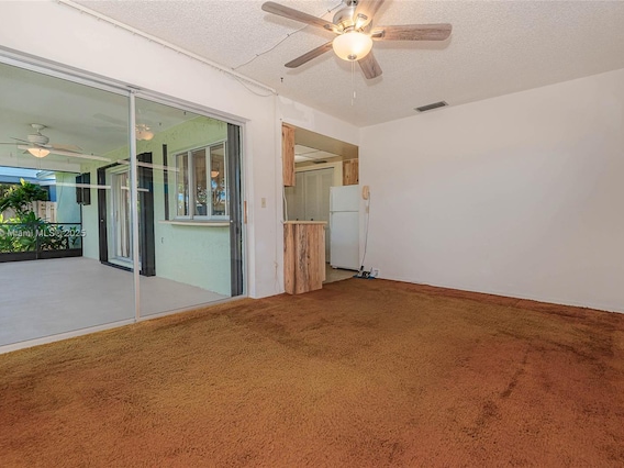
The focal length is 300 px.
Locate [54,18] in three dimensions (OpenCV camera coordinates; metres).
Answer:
(-2.00, -1.68, 2.20)

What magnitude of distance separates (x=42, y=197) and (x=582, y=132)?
228 inches

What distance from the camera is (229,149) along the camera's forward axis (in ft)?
12.6

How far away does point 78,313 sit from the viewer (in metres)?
2.69

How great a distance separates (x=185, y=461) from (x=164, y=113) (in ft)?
10.8

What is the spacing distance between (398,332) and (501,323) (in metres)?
1.15

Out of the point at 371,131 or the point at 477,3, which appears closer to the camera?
the point at 477,3

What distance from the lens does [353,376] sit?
6.43 ft

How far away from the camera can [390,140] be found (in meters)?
5.25

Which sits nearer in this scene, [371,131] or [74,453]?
[74,453]

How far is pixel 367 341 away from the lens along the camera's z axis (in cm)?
255

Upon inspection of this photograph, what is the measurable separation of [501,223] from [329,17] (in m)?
3.44

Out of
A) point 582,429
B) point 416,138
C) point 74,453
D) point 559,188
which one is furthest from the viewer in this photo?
point 416,138

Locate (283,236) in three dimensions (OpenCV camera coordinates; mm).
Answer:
(-413, 39, 4214)

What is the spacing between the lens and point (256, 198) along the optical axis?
386 cm

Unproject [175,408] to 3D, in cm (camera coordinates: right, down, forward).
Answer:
(-75, 95, 158)

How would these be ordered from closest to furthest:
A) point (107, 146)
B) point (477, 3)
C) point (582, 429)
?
point (582, 429) → point (477, 3) → point (107, 146)

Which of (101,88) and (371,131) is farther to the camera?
(371,131)

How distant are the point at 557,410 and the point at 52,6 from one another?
4.33m

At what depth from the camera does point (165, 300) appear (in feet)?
10.8

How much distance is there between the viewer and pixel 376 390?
5.91ft

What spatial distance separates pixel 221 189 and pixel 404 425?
339 centimetres

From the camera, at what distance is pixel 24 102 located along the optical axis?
255 centimetres
